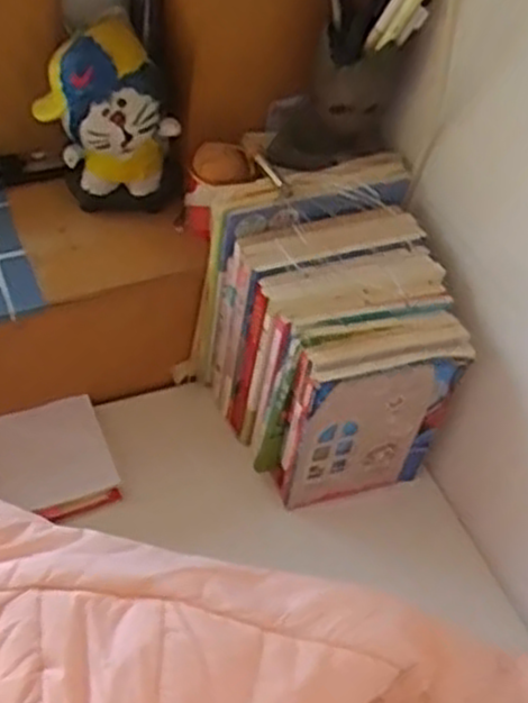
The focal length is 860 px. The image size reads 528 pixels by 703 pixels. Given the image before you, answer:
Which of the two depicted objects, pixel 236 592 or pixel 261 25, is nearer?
pixel 236 592

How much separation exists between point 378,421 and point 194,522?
9.11 inches

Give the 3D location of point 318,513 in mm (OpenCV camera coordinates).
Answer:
(57, 174, 922)

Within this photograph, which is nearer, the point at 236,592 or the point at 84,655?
the point at 84,655

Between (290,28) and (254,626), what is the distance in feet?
1.848

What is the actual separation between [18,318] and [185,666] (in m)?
0.395

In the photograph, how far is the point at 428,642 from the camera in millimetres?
701

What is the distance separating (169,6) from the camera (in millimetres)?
874

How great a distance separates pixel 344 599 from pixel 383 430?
0.218 metres

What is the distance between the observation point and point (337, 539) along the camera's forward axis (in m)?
0.906

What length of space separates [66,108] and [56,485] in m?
0.367

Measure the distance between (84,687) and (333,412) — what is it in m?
0.351

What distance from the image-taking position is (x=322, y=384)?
778 mm

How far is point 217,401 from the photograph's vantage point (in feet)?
3.224

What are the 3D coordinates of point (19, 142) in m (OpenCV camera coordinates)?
(-0.275, -0.233, 0.968)

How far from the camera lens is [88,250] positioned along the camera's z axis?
89.5 cm

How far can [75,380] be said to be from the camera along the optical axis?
94.0cm

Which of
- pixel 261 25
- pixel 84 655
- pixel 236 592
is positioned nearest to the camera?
pixel 84 655

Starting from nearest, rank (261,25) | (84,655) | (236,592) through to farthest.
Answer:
1. (84,655)
2. (236,592)
3. (261,25)

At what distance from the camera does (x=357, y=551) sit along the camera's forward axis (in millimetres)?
894

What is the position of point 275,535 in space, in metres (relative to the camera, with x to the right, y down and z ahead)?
(0.012, 0.199, 0.921)

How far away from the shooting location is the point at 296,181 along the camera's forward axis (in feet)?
2.824
